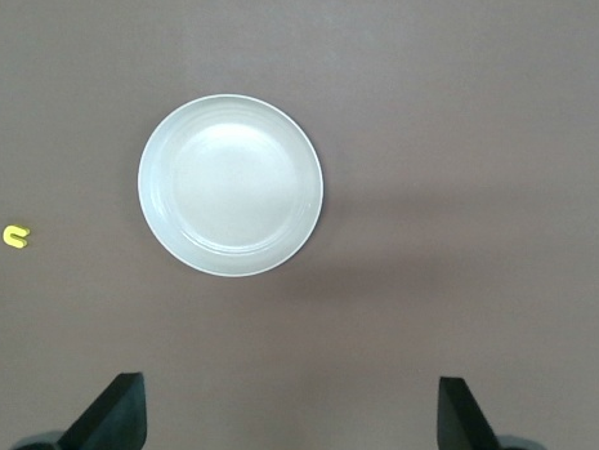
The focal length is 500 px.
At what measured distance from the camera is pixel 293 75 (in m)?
0.533

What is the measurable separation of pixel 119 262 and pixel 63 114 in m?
0.176

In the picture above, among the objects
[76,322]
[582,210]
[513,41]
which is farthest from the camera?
[76,322]

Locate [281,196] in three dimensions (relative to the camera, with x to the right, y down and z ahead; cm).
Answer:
(-1.9, -3.2, 55.9)

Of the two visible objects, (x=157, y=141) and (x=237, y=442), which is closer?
(x=157, y=141)

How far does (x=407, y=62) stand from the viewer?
52.3cm

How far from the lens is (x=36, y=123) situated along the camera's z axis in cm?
56.1

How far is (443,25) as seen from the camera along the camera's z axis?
51.2 cm

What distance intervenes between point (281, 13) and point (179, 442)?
20.76 inches

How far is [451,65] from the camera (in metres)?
0.521

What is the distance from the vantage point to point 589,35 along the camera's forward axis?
0.505 m

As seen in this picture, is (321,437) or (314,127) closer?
(314,127)

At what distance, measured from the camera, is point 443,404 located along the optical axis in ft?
0.465

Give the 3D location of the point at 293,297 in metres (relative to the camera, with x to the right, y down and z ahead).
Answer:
(-0.007, 0.084, 0.590)

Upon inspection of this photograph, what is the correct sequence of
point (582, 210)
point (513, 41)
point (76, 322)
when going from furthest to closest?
point (76, 322), point (582, 210), point (513, 41)

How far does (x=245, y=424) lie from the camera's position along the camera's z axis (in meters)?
0.631

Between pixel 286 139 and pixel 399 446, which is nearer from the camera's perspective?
pixel 286 139

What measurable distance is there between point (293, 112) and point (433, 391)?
373 millimetres

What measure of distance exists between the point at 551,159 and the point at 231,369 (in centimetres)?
44.7

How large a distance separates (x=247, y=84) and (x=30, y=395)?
465 mm

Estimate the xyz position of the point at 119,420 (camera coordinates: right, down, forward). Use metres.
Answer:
(-0.047, 0.052, 0.136)

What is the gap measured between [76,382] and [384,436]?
0.385 meters

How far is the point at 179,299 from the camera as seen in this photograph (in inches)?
23.58
